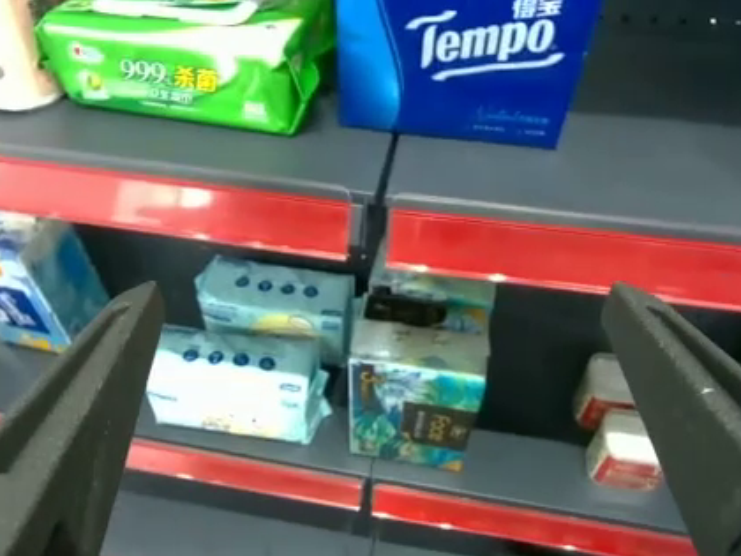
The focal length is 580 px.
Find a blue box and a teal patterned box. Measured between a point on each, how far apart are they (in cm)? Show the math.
Blue box: at (459, 66), depth: about 37.3 cm
Teal patterned box: at (417, 368), depth: about 53.6 cm
Difference across the image: about 20.8 cm
Depth difference = 53.6 - 37.3 = 16.3 cm
Total distance = sqrt(difference across the image^2 + depth difference^2) = sqrt(20.8^2 + 16.3^2) = 26.4 cm
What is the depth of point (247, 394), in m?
0.640
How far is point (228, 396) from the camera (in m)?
0.645
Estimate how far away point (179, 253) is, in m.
0.835
